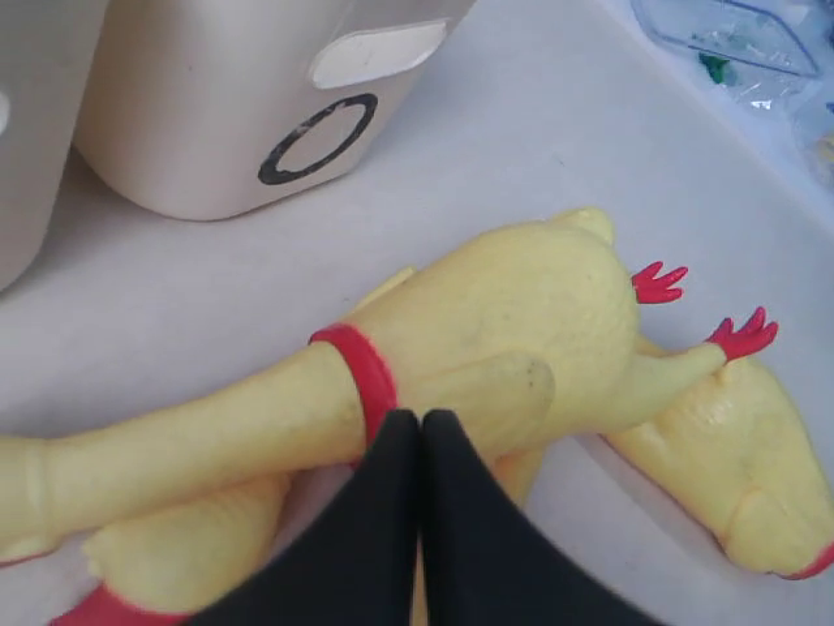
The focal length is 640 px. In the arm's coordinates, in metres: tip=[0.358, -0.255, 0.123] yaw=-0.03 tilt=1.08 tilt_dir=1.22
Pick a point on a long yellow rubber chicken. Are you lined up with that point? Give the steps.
Long yellow rubber chicken: pixel (519, 322)
Where the gripper would land if lowered straight down: (239, 571)
Gap right in the picture ~ 0.059 m
Gap up in the picture ~ 0.069 m
Picture right, in the arm's axes = (cos(yaw), sin(yaw)) = (cos(-0.03), sin(-0.03)) = (1.000, -0.030)
Picture up, in the arm's axes = (-sin(yaw), cos(yaw)) = (0.030, 1.000)
Move = gap right * picture right + gap up * picture up = 0.059 * (1.000, -0.030) + 0.069 * (0.030, 1.000) = (0.061, 0.067) m
Goal = tip + move = (0.358, -0.255) + (0.061, 0.067) = (0.419, -0.188) m
Distance to move = sqrt(0.061**2 + 0.067**2) = 0.091 m
Lined up (within 0.02 m)? 0.091 >= 0.02, so no
